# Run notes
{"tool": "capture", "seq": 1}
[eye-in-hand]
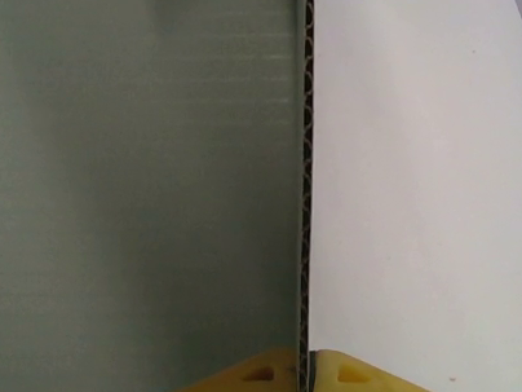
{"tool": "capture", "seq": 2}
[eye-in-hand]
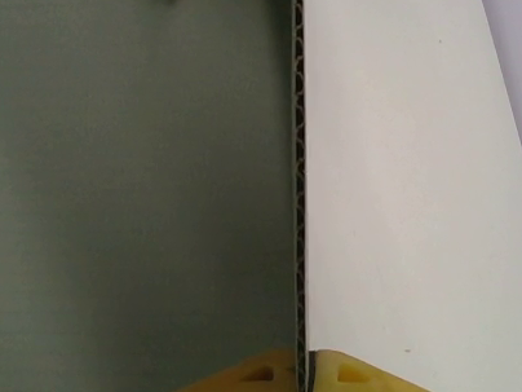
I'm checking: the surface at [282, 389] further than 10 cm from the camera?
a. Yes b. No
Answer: b. No
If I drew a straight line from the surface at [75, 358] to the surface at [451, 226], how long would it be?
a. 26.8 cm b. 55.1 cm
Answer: a. 26.8 cm
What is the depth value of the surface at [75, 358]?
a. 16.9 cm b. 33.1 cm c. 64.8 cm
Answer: a. 16.9 cm
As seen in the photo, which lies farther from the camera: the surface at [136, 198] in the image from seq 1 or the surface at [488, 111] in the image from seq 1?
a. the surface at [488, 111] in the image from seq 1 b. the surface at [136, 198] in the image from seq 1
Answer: a. the surface at [488, 111] in the image from seq 1
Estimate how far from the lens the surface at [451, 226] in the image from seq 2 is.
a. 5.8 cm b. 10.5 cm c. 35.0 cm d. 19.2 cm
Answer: c. 35.0 cm
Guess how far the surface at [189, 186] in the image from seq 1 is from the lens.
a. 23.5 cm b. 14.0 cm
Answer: b. 14.0 cm
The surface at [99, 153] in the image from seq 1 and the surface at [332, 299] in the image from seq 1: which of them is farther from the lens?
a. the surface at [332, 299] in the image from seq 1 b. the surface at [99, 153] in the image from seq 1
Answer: a. the surface at [332, 299] in the image from seq 1
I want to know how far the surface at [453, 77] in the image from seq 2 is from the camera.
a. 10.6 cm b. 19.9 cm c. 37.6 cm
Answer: c. 37.6 cm
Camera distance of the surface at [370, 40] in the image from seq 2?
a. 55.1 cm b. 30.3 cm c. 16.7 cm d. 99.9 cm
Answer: b. 30.3 cm
